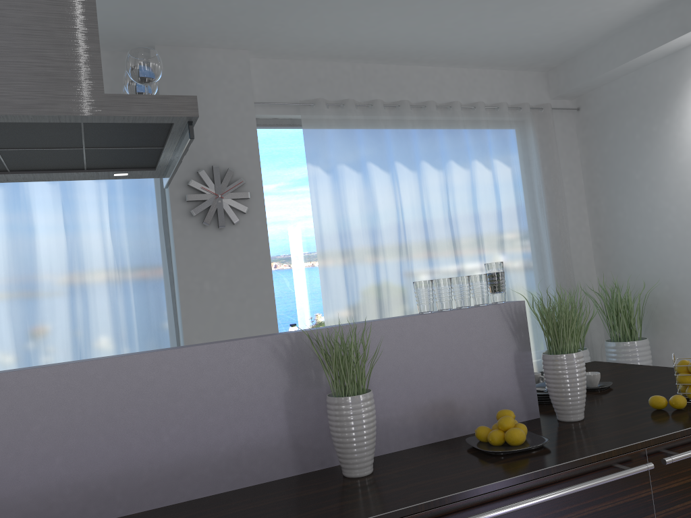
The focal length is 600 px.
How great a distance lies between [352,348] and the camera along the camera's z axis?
5.94 feet

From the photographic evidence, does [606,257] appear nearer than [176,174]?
No

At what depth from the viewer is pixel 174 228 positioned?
15.2 ft

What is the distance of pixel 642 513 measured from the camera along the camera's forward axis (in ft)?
5.92

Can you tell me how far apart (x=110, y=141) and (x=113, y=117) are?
1.03 feet

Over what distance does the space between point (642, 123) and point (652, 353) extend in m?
2.23

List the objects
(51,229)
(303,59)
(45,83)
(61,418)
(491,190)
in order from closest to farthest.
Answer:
(61,418), (45,83), (51,229), (303,59), (491,190)

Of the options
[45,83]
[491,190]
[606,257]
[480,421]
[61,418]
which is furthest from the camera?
[606,257]

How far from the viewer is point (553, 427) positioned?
82.8 inches

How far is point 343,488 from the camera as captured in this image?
1709mm

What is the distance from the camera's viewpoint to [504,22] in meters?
5.02

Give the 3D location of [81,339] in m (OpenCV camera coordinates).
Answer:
(-1.93, 0.59, 4.38)

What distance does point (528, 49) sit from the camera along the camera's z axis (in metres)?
5.69

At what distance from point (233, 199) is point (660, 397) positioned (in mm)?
3487

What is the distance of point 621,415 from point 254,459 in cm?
132

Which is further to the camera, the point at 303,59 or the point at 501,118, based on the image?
the point at 501,118

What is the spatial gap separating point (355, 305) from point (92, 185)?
7.64 ft

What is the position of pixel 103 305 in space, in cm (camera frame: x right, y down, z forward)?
(-179, 35, 444)

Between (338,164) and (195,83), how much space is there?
54.2 inches

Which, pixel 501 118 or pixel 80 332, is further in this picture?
pixel 501 118

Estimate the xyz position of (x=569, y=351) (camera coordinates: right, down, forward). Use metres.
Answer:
(0.81, 0.33, 2.17)

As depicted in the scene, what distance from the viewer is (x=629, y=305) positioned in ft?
18.5

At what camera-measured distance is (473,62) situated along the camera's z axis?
5.87 m
